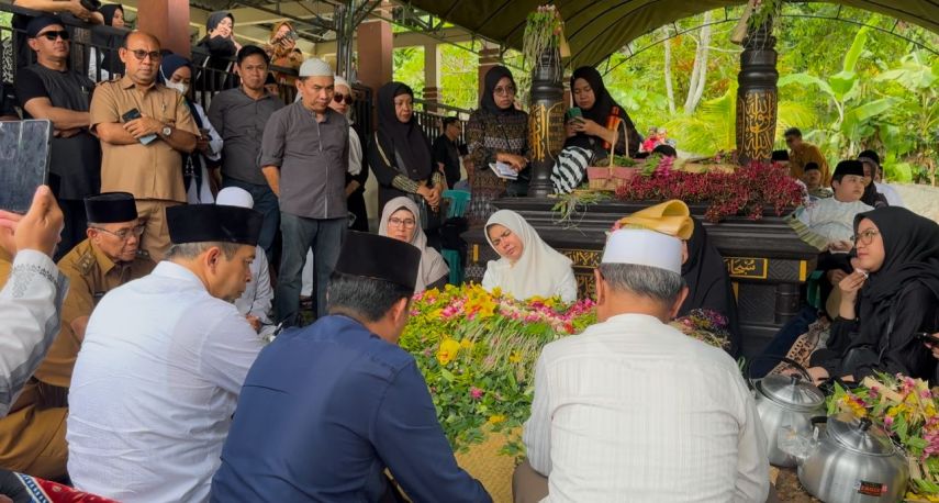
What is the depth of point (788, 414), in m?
2.586
